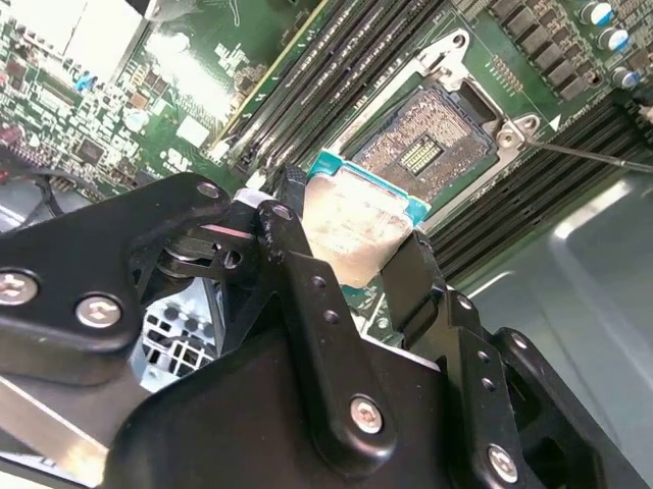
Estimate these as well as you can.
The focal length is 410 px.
Work out how far the point at (170, 58) is from the point at (128, 296).
A) 29.7 centimetres
B) 8.3 centimetres
C) 4.4 centimetres
D) 15.7 centimetres
Answer: D) 15.7 centimetres
Distance of the point at (607, 444) from the lens?
A) 8.9 centimetres
B) 4.9 centimetres
Answer: A) 8.9 centimetres
What's the spatial distance between the point at (607, 444) and the point at (652, 115)?
A) 16.0 centimetres
B) 9.9 centimetres
C) 6.1 centimetres
Answer: A) 16.0 centimetres
Is the point at (329, 99) nearer the camera than the point at (128, 296) is?
A) No
B) Yes
Answer: A) No
